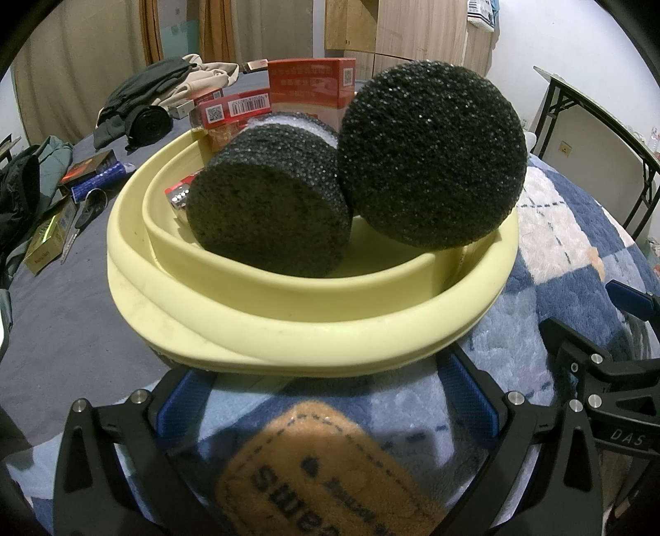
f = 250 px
Euclidean distance the surface at (295,84) to the surface at (438,391) ... 7 inches
real distance the surface at (219,360) to the surface at (171,83) ... 19 inches
the surface at (219,360)-to-surface at (171,83) depth gap ... 9 inches
less depth (the surface at (235,351) vs the surface at (128,189)) ... the surface at (235,351)
direct distance the surface at (510,290)–the surface at (128,189) ... 9 inches
the surface at (295,84) camera range ... 5 inches
